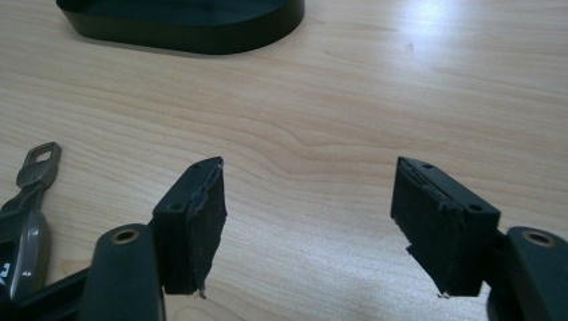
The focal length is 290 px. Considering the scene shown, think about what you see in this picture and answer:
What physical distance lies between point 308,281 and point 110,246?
0.106m

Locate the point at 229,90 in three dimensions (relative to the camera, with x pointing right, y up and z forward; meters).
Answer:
(-0.045, 0.058, 0.243)

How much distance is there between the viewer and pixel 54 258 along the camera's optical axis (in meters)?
0.166

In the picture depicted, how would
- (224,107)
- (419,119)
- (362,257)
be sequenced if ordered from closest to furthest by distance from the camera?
(362,257) → (419,119) → (224,107)

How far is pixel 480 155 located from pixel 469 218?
140 millimetres

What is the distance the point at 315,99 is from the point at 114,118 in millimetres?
163

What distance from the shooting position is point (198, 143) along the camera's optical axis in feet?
0.686

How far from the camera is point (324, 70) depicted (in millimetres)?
247

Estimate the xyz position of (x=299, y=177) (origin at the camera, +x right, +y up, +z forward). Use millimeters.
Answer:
(10, -11, 184)

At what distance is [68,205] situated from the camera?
188 millimetres

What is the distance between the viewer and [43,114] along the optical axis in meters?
0.249

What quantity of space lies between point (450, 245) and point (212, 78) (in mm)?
231

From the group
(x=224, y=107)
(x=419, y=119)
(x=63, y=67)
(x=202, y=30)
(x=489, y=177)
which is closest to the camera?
(x=489, y=177)

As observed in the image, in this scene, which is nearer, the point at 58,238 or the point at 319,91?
the point at 58,238

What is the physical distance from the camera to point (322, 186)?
0.584 feet

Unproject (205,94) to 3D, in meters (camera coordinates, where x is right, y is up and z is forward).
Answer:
(-0.065, 0.055, 0.242)

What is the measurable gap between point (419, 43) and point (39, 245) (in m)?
0.311

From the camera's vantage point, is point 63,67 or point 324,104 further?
point 63,67

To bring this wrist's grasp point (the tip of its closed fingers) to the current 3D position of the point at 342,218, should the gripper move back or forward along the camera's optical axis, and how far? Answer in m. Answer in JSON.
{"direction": "forward", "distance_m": 0.051}

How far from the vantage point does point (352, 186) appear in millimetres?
176

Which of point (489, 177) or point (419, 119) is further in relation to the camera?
point (419, 119)

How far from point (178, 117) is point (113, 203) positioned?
8.0 centimetres

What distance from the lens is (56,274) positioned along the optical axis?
16.0cm

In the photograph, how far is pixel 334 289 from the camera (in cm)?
14.2

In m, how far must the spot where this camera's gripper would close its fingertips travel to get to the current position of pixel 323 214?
0.061

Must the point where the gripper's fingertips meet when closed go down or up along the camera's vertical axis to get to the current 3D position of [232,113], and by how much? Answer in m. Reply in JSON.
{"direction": "up", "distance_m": 0.043}

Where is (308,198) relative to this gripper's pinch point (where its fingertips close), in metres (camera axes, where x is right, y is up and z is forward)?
(0.006, -0.016, 0.061)
